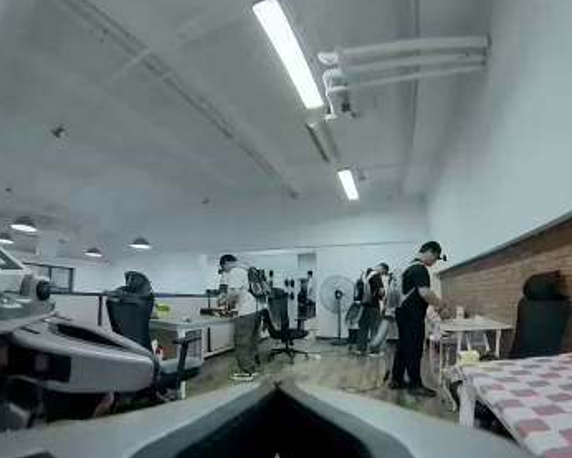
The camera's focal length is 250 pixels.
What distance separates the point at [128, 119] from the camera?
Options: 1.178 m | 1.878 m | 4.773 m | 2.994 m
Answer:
2.994 m
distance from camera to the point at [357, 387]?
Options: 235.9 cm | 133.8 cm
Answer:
235.9 cm
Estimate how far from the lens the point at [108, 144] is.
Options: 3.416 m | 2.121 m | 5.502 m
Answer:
3.416 m
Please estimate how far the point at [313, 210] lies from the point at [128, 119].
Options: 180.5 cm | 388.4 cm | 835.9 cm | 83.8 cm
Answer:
388.4 cm
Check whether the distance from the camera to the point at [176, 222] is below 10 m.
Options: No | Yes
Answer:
Yes
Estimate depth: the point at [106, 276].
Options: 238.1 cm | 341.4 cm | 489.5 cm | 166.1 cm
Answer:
489.5 cm
